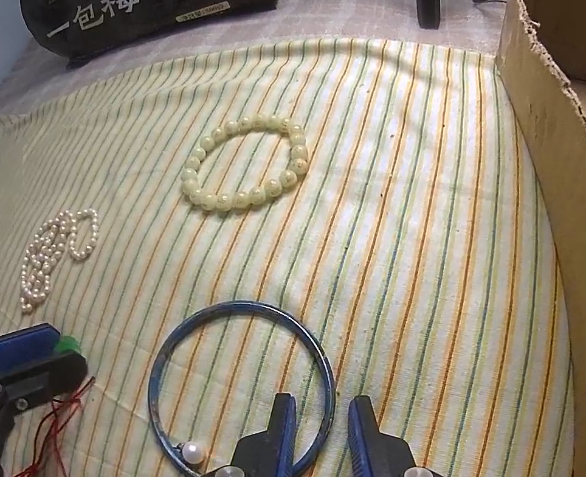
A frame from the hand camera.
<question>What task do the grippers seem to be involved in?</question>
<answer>Handling or sorting jewelry</answer>
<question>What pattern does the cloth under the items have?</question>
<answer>It has thin colored stripes, including orange and green ones, on a pale background.</answer>
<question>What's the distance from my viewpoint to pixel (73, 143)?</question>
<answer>approx. 22.6 cm</answer>
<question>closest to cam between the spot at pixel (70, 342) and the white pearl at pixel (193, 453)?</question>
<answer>the white pearl</answer>
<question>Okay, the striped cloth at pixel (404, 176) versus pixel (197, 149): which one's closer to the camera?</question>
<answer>the striped cloth at pixel (404, 176)</answer>
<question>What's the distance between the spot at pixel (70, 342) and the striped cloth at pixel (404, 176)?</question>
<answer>approx. 17.0 cm</answer>
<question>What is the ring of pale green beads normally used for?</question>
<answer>It is normally worn around the wrist as a bracelet.</answer>
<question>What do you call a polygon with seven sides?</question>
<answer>A heptagon</answer>
